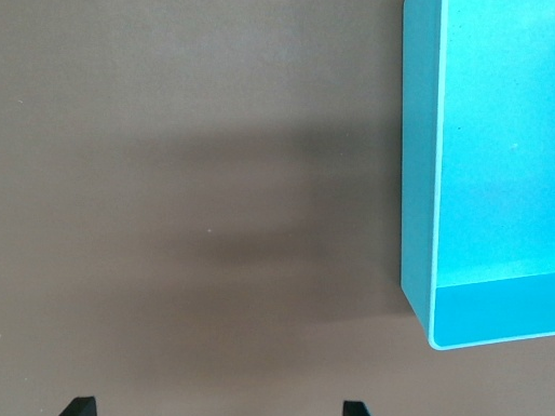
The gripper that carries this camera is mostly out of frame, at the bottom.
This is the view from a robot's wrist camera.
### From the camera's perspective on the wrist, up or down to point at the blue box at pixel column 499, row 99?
up

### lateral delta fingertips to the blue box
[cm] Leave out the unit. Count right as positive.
25.3

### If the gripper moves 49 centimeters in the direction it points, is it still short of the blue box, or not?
No

